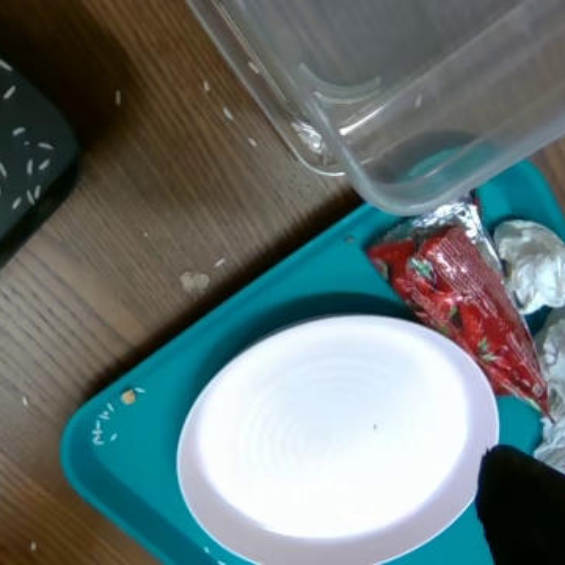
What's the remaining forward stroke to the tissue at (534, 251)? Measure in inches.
Estimated 6.3 inches.
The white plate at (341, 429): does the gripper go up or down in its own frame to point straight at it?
The gripper should go down.
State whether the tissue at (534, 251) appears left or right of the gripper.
Going by the photo, right.
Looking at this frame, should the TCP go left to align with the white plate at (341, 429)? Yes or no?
No.
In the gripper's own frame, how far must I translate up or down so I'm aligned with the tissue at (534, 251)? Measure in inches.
The up/down offset of the tissue at (534, 251) from the tool axis, in the gripper frame, is 0.9 inches down.
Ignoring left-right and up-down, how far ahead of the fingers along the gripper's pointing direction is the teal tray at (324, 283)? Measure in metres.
That'd be 0.174 metres.
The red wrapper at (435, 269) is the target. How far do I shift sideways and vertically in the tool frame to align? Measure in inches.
You'd move 3.8 inches to the right and 1.2 inches down.
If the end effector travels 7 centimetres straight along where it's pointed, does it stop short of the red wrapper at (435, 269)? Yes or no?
Yes.
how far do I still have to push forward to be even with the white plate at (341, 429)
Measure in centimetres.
16.5 centimetres in the pointing direction.
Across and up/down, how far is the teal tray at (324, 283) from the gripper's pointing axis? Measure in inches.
In the gripper frame, pointing the fingers straight at the teal tray at (324, 283) calls for a shift of 1.8 inches to the right and 1.9 inches down.
